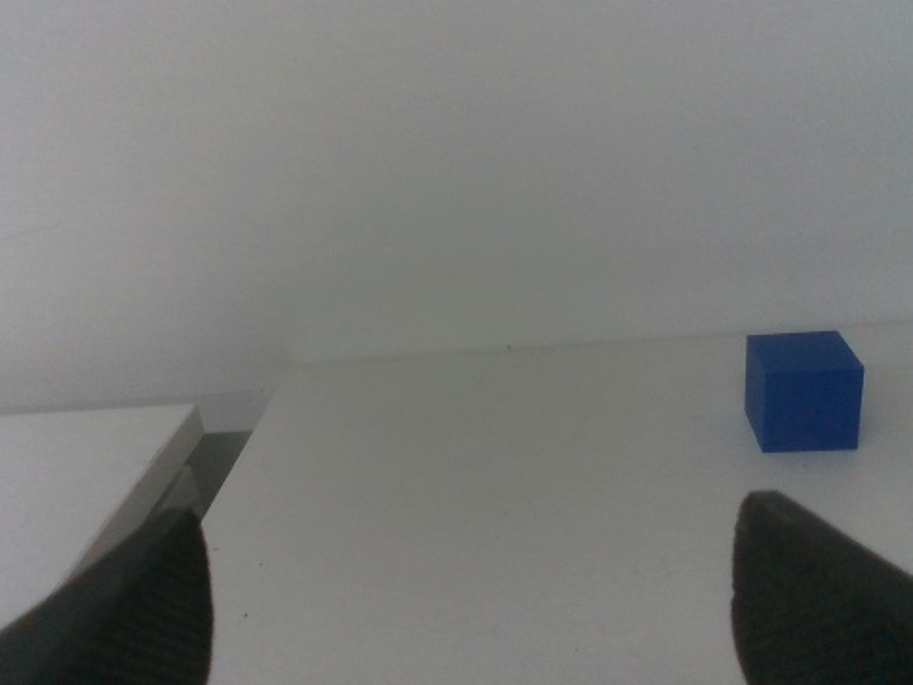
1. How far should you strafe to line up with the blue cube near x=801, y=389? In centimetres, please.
right: 19.0 centimetres
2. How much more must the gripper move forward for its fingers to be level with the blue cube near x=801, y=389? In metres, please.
0.321 metres
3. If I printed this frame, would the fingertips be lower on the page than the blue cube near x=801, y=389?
yes
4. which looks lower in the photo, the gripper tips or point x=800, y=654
point x=800, y=654
